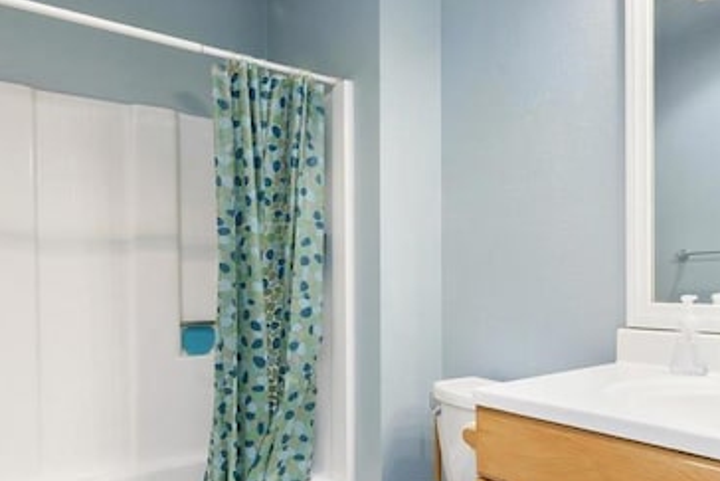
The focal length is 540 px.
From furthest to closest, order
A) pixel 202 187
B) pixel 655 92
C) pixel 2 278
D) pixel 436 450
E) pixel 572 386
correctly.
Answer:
pixel 202 187, pixel 2 278, pixel 436 450, pixel 655 92, pixel 572 386

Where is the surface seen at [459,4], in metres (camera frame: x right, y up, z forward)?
(0.36, 0.82, 1.95)

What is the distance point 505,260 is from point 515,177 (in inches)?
10.5

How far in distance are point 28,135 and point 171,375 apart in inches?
40.8

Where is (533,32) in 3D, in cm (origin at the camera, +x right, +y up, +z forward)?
(54, 63, 167)

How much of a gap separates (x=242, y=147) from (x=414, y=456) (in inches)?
47.9

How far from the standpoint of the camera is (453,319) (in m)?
1.89

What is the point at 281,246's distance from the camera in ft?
6.38

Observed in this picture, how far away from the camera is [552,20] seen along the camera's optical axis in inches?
63.5

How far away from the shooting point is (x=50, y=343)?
2.09m

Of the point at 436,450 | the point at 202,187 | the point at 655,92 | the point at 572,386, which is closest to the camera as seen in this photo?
the point at 572,386

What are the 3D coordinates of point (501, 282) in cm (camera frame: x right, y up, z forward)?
(47, -14, 171)

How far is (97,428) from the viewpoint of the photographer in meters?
2.14

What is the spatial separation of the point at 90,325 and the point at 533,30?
6.31ft

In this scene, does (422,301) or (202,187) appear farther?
(202,187)

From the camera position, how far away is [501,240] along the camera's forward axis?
1726 millimetres

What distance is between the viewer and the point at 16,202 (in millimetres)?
2080

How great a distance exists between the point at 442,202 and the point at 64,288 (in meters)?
1.47

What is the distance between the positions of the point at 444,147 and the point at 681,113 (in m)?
0.83

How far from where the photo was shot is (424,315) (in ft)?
6.26

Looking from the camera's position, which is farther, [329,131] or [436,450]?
[329,131]

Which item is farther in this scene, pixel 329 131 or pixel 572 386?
pixel 329 131

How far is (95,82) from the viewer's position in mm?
2307
